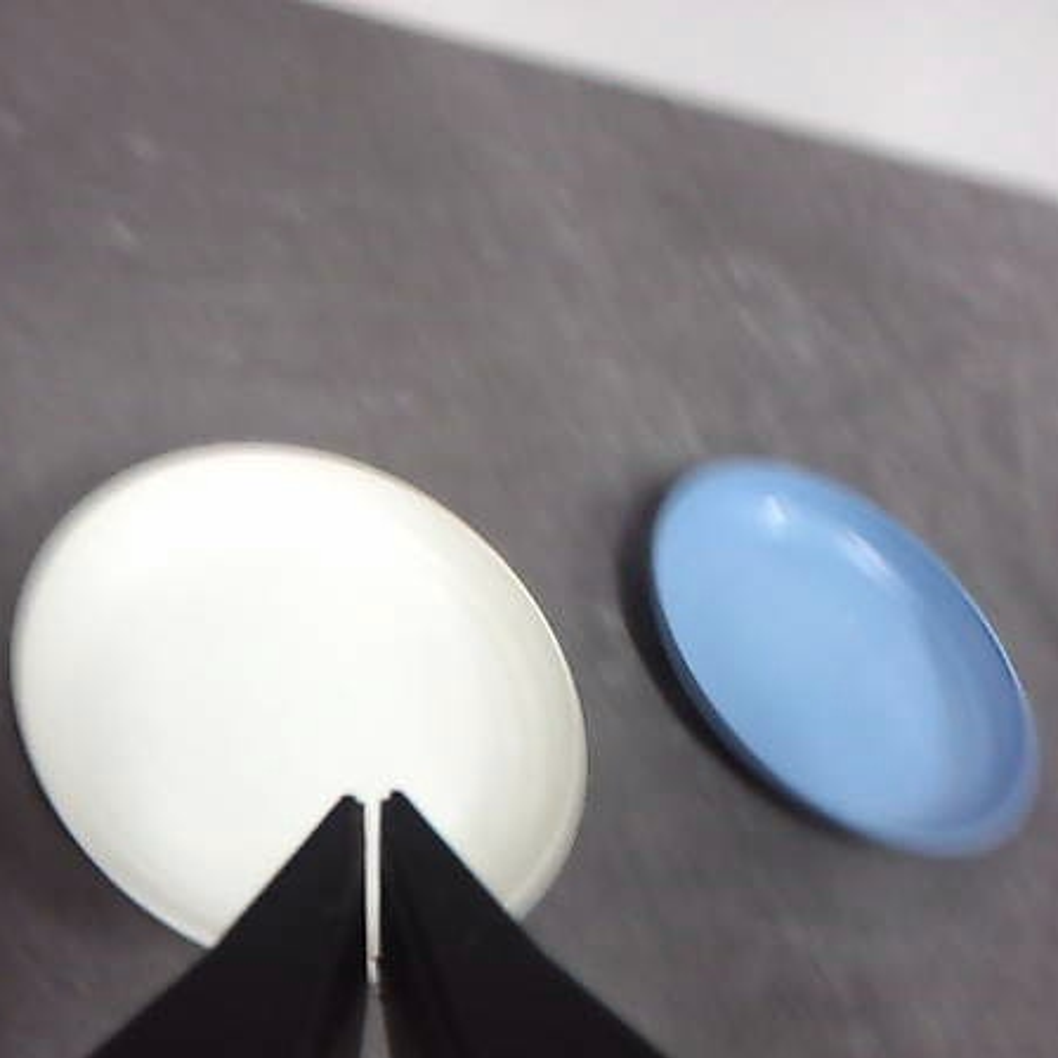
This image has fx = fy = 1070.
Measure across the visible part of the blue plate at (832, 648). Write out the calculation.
Physical span ≈ 20.1 cm
Edges: (661, 510), (1026, 809)
Span in pixels = √((1026 − 661)² + (809 − 510)²) = 472 px
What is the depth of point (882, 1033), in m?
0.40
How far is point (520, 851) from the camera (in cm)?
37.0
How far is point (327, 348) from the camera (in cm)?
50.2
